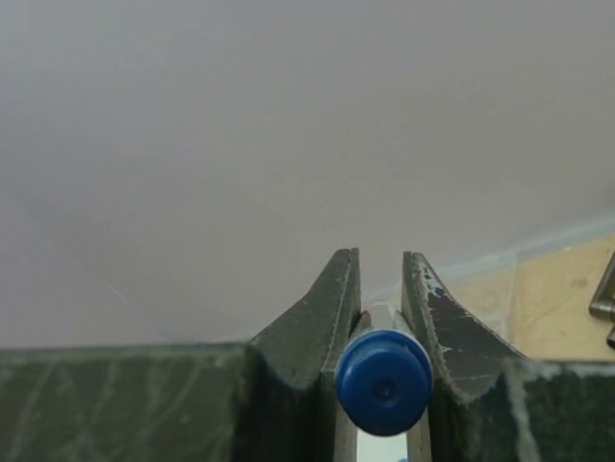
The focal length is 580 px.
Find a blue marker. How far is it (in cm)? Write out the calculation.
Position in the image: (382, 378)
Edges: (360, 427), (409, 331)
Apparent span = sqrt((409 - 360)**2 + (427 - 331)**2) = 108 px
Actual span ~ 1.5 cm
Distance = focal length * actual span / apparent span = 580 * 1.5 / 108 = 8.1 cm
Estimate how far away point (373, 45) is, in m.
0.710
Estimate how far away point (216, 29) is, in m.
0.720
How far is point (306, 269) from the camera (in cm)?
92.3
